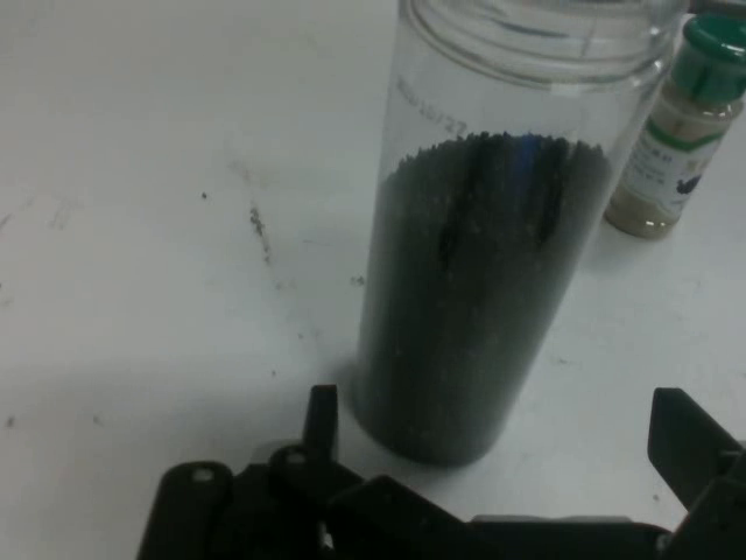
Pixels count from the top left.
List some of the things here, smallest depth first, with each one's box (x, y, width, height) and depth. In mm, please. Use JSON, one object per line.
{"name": "clear jar", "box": [354, 0, 331, 464], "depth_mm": 156}
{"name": "green-capped spice bottle", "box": [606, 15, 140, 223], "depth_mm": 311}

